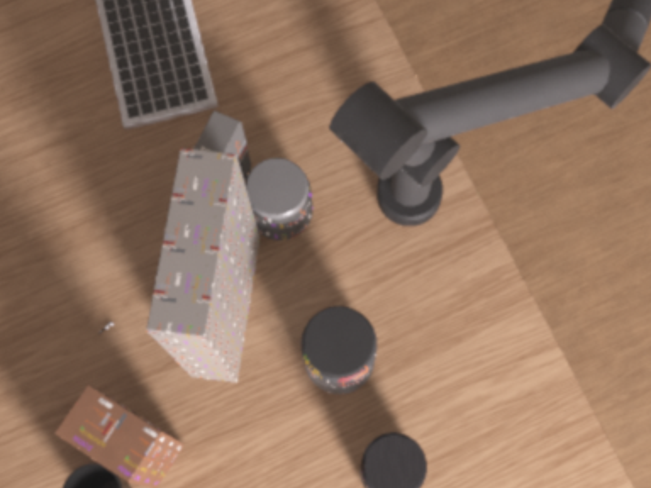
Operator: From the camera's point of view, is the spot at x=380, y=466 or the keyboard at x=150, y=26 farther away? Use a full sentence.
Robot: Of the keyboard at x=150, y=26 and the spot at x=380, y=466, the camera is farther from the keyboard at x=150, y=26.
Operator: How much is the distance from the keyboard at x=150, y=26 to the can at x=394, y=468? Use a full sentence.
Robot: The distance of the keyboard at x=150, y=26 from the can at x=394, y=468 is about 2.3 feet.
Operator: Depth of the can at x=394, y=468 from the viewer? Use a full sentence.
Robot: The z-distance from the camera to the can at x=394, y=468 is 3.7 feet.
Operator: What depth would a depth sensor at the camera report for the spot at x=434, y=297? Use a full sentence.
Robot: Measured from the camera, the spot at x=434, y=297 is 4.2 feet away.
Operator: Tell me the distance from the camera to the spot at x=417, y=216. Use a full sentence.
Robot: Judging by eye, the spot at x=417, y=216 is 4.2 feet from the camera.
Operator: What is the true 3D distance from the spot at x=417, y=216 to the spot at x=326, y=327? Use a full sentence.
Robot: The direct distance between the spot at x=417, y=216 and the spot at x=326, y=327 works out to 0.7 feet.
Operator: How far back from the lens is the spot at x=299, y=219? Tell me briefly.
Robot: The spot at x=299, y=219 is at a depth of 4.1 feet.
